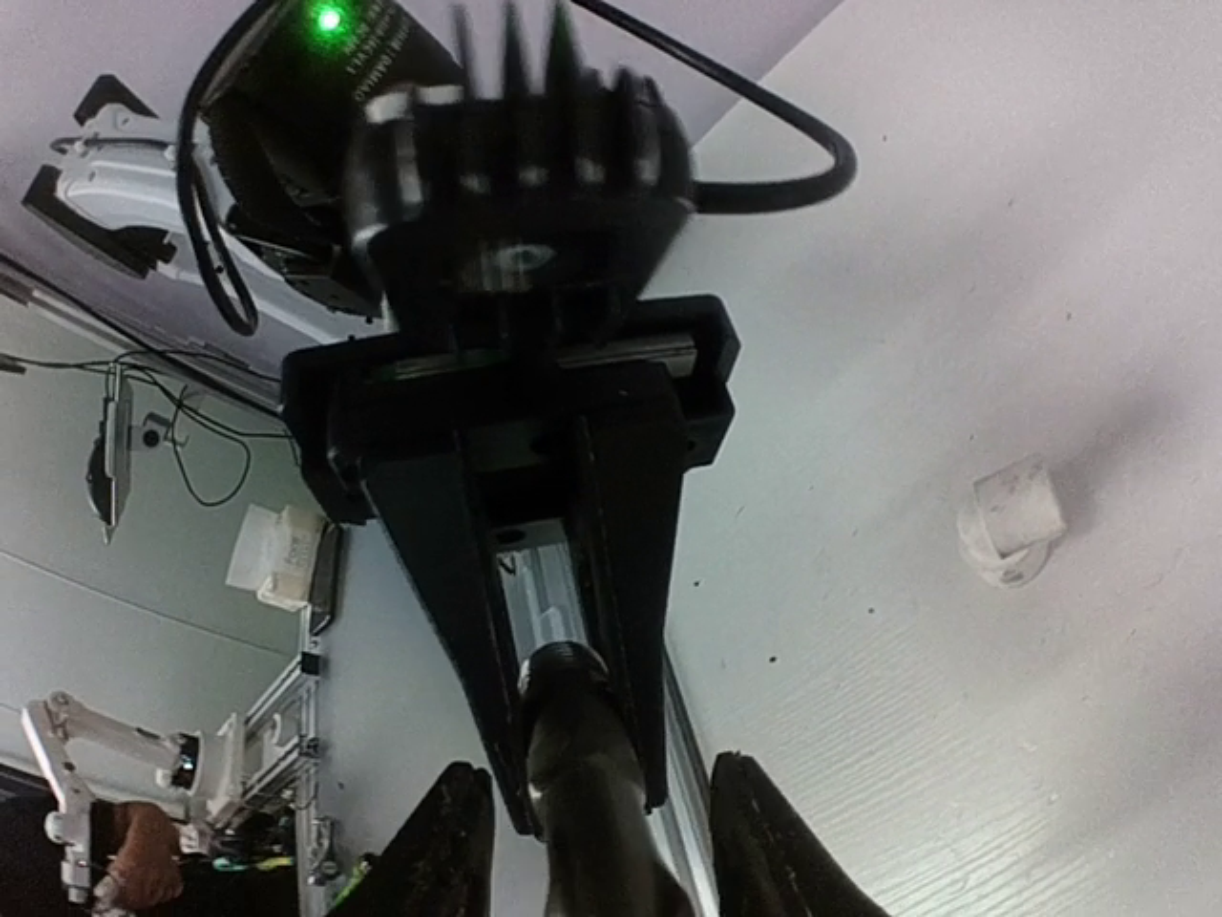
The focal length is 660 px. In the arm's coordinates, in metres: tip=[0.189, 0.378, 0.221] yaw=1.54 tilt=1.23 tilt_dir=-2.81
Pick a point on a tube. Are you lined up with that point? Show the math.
Tube: at (583, 767)
Where the gripper would land if it went straight down: (633, 790)
Error right in the picture ≈ -0.010 m
Error up in the picture ≈ 0.005 m
Picture right, in the arm's axes = (cos(yaw), sin(yaw)) = (cos(1.54), sin(1.54)) = (0.031, 1.000)
Picture up, in the arm's axes = (-sin(yaw), cos(yaw)) = (-1.000, 0.031)
Move = error right × picture right + error up × picture up = -0.010 × (0.031, 1.000) + 0.005 × (-1.000, 0.031) = (-0.005, -0.010) m
Goal = tip + move = (0.189, 0.378) + (-0.005, -0.010) = (0.184, 0.368) m
Distance to move = √((-0.005)² + (-0.010)²) = 0.011 m
Lined up (within 0.02 m)? 0.011 < 0.02, so yes
